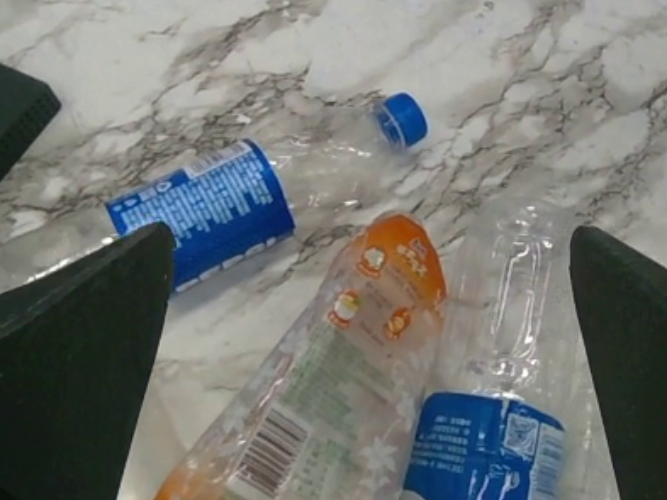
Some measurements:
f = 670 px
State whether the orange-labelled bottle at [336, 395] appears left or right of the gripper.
Should be left.
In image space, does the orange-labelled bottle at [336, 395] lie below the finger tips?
Yes.
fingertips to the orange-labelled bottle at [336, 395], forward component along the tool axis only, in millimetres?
Around 16 mm forward.
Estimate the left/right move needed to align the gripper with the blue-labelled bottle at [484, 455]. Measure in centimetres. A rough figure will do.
My estimate is 4 cm to the right.
